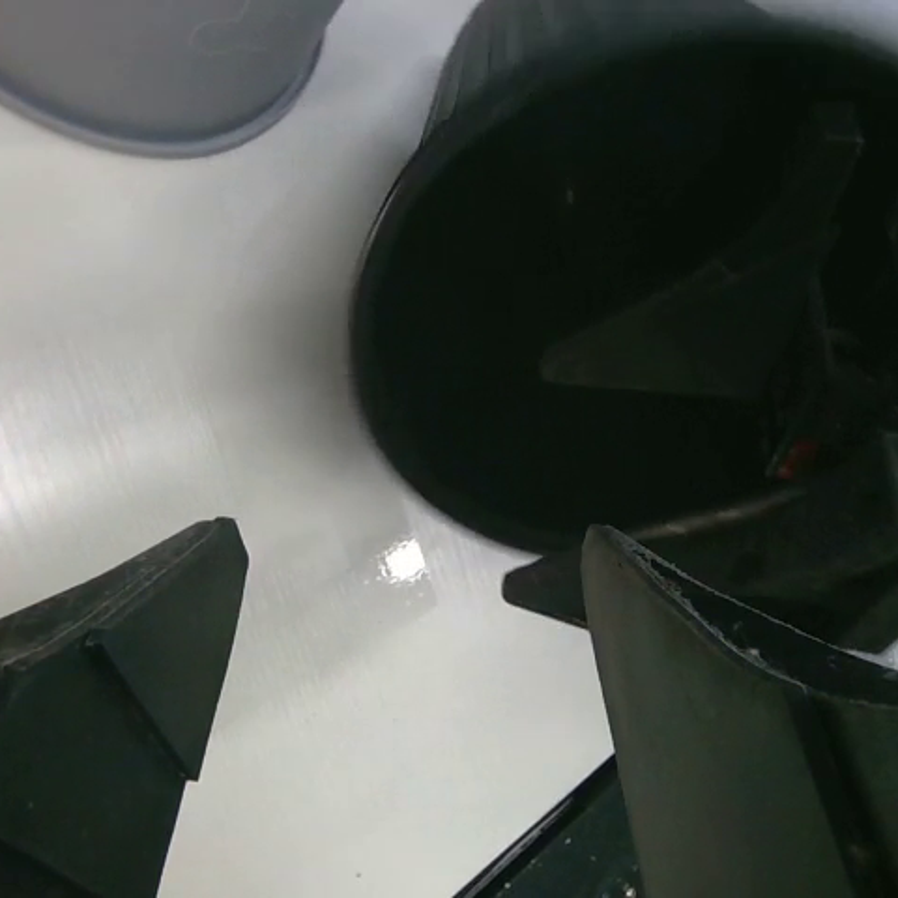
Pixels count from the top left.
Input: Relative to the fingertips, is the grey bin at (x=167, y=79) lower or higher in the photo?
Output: The grey bin at (x=167, y=79) is higher in the photo.
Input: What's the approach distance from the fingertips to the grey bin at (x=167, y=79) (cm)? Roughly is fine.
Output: 29 cm ahead.
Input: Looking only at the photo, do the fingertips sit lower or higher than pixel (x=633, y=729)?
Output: The fingertips are higher in the photo.
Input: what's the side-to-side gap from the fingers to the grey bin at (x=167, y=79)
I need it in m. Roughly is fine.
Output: About 0.13 m left, I think.
